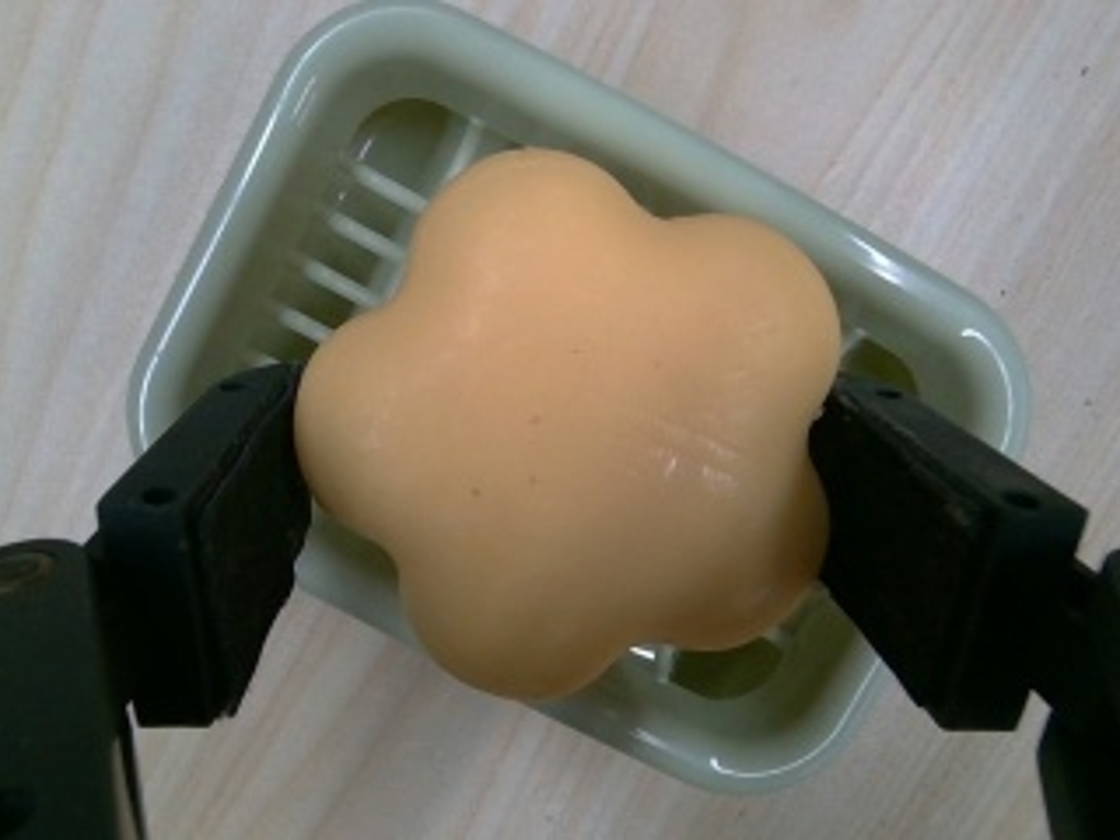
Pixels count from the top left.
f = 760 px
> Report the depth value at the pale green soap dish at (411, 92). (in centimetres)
Looks like 11.8 cm.
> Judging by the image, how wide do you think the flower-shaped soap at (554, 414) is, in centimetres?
roughly 6.0 cm
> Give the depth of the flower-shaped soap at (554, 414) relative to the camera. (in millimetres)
Looks like 74 mm.
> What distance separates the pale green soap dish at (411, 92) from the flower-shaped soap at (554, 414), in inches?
approx 2.7 in
